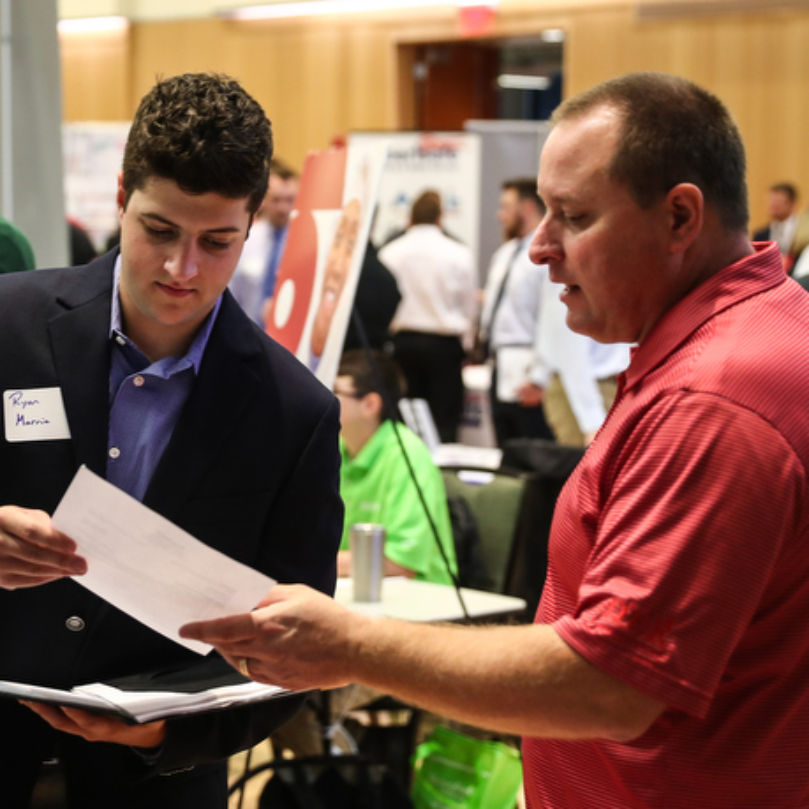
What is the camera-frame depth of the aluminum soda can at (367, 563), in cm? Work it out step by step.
Opposite edges: (368, 523), (365, 603)
Real span parallel to the image plane ~ 18.4 cm
Span in the image = sqrt((368 - 365)**2 + (603 - 523)**2) = 80 px
Focal length ~ 1490 px
Depth = focal length * real span / span in the image = 1490 * 18.4 / 80 = 342.7 cm
